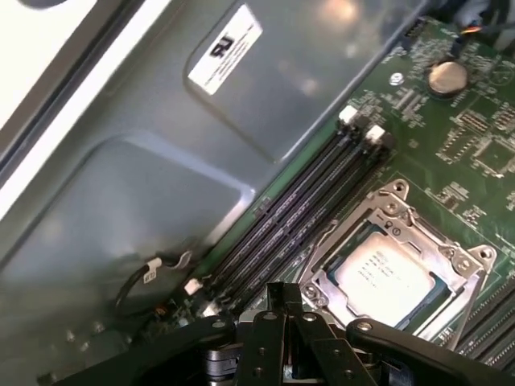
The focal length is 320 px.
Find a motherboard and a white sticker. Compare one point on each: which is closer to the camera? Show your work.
Motherboard: pixel (431, 100), depth ≈ 18.9 cm
White sticker: pixel (242, 31), depth ≈ 11.0 cm
Comparison: 11.0 < 18.9
Answer: white sticker
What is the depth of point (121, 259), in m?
0.161
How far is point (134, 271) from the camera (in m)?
0.178
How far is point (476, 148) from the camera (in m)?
0.177
